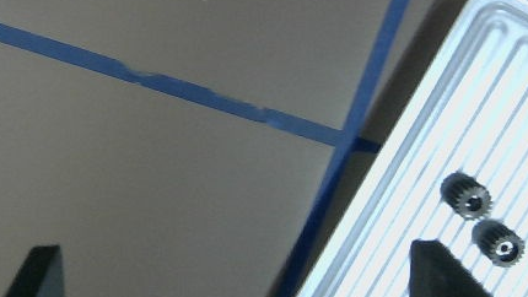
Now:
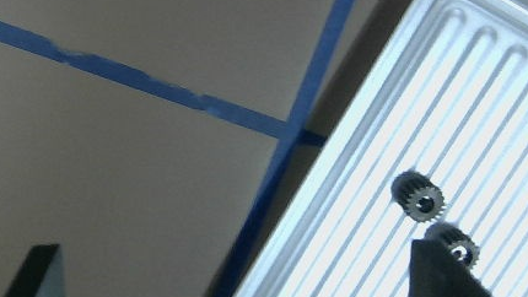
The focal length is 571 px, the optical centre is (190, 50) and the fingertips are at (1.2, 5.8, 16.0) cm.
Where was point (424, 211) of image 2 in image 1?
[472, 209]
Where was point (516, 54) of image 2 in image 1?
out of view
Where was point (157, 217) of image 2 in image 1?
[223, 223]
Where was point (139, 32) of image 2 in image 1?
[203, 53]
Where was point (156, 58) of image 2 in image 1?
[220, 76]
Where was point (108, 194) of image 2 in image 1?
[176, 203]
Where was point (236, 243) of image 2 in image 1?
[296, 245]
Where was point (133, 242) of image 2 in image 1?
[200, 247]
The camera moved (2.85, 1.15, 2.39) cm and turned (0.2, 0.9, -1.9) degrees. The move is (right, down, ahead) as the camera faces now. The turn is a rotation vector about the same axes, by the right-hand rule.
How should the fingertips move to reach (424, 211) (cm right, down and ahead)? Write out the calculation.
Match in image 1: (472, 209)
Lens distortion: small
Without the rotation = (472, 209) rotated by (-0.2, -0.9, 1.9) degrees = (456, 219)
Disparity in x = 456 - 424 = 32 px
Pixels from centre = 456 - 190 = 266 px
Depth = (focal length * move right - pixels from centre * move ahead) / disparity = (571 * 2.85 - 266 * 2.39) / 32 = (1627.35 - 635.74) / 32 = 991.61 / 32 = 31.0 cm
Right of the camera = (x - centre x) * depth / focal length = (424 - 190) * 31.0 / 571 = 12.7 cm
Down from the camera = (y - centre y) * depth / focal length = (211 - 50) * 31.0 / 571 = 8.7 cm
Offset = (right, down, depth) - fingertips = (12.7, 8.7, 31.0) - (1.2, 5.8, 16.0) = (11.5, 2.9, 15.0) cm
Would closing now pinch that exact spot? no
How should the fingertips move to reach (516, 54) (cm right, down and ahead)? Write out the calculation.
Match in image 1: out of view, so can't triangulate
Depth by eye: about 29.7 cm
Right of the camera = (x - centre x) * depth / focal length = (516 - 190) * 29.7 / 571 = 17.0 cm
Down from the camera = (y - centre y) * depth / focal length = (54 - 50) * 29.7 / 571 = 0.2 cm
Offset = (right, down, depth) - fingertips = (17.0, 0.2, 29.7) - (1.2, 5.8, 16.0) = (15.8, -5.6, 13.7) cm
Would closing now pinch that exact spot? no
